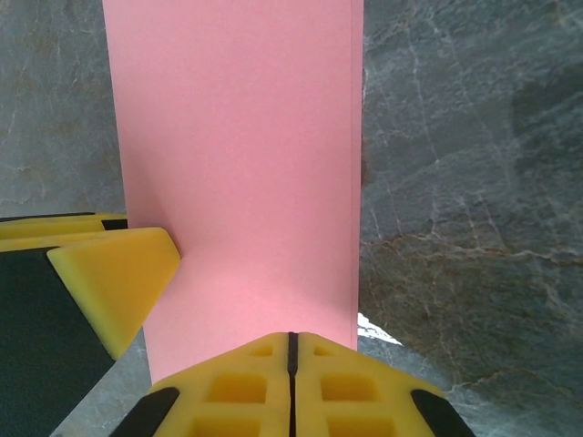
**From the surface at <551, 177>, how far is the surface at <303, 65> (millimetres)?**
63 mm

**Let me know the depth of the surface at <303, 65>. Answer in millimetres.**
94 mm

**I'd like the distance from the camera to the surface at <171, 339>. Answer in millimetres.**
141 mm

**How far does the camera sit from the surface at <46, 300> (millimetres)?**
89 mm

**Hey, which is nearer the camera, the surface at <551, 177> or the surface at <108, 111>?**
The surface at <551, 177>

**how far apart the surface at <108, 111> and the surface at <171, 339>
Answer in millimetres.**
103 mm

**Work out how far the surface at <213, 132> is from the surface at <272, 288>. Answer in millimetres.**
53 mm

